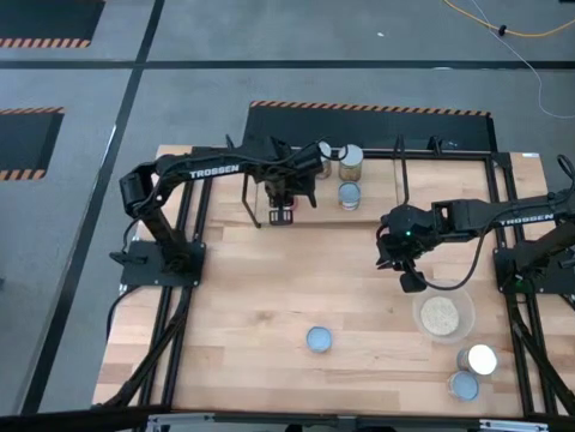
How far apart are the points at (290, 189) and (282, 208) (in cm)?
5.8
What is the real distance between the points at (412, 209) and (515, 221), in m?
0.187
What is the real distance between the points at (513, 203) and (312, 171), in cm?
40.9
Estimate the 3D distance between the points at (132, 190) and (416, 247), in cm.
55.4
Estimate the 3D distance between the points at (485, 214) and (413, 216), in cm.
13.3
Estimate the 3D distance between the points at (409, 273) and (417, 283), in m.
0.028
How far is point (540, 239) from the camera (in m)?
0.863
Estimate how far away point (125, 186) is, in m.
0.691
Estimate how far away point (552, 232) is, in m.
0.821
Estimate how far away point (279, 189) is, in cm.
85.5
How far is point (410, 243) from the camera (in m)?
0.807
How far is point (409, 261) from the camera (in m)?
0.838
